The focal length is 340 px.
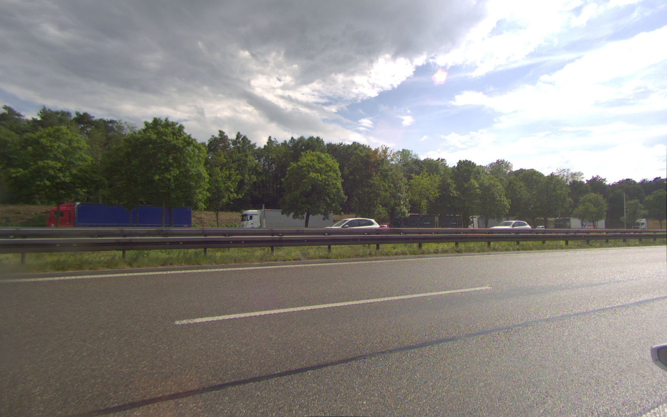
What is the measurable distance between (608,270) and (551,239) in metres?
8.29

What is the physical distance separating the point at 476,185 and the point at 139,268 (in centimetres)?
5694

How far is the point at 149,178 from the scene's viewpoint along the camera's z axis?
35.8 m

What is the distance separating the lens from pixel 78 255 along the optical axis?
833cm

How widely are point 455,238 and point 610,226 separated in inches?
506

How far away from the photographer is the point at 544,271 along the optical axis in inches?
348

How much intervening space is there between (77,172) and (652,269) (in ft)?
122

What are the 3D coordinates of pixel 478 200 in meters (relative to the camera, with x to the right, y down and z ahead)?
(24.66, -1.69, 59.23)

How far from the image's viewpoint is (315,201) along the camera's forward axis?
4101 centimetres

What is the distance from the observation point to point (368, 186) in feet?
150

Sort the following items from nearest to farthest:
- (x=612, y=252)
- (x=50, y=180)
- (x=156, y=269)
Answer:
1. (x=156, y=269)
2. (x=612, y=252)
3. (x=50, y=180)

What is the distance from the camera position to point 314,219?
203ft

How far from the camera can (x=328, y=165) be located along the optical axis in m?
41.9

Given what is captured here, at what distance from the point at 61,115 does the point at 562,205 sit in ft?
342

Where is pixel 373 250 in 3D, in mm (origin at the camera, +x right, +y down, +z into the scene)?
(1305, 1324, 11864)

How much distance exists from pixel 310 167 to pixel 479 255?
1215 inches

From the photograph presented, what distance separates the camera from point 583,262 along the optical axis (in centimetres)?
1087

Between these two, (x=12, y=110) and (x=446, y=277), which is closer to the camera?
(x=446, y=277)

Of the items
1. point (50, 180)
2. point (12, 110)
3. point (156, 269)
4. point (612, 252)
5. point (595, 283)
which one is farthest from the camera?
point (12, 110)

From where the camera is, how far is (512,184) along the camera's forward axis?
217 feet

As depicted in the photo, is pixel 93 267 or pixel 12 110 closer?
pixel 93 267

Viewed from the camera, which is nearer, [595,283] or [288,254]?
[595,283]

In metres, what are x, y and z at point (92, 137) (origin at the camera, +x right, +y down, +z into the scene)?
(-39.11, -11.37, 55.04)
